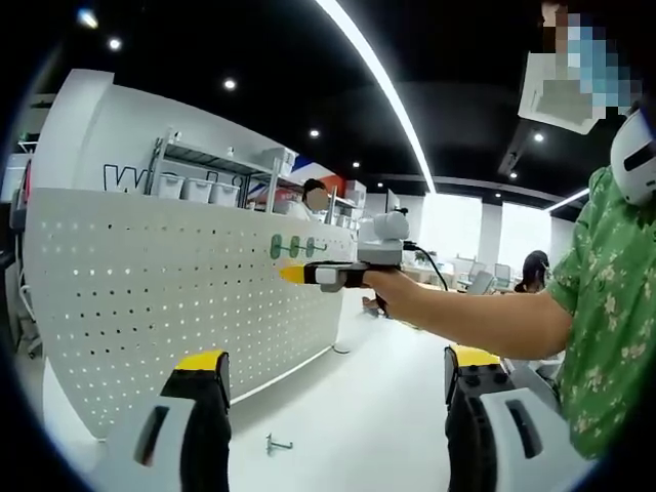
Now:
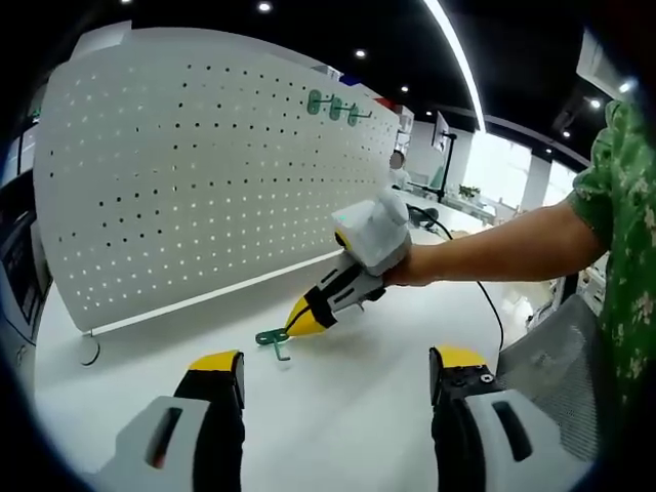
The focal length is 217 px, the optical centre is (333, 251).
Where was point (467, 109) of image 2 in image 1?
[416, 174]
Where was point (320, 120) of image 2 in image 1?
[282, 259]
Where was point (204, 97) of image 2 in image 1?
[182, 262]
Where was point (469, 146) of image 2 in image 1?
[421, 209]
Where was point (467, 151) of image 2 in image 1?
[420, 214]
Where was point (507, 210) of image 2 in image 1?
[466, 263]
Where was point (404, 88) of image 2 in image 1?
[355, 164]
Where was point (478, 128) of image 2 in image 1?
[428, 191]
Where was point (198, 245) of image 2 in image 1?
hidden
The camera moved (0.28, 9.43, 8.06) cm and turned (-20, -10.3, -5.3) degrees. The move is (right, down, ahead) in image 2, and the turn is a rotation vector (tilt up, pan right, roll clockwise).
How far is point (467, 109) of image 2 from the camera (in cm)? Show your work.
Same point in image 1: (416, 174)
Lens distortion: too large to triangulate
Depth: about 337.5 cm
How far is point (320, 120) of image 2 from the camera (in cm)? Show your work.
Same point in image 1: (282, 259)
Lens distortion: too large to triangulate
Depth: about 31.7 cm
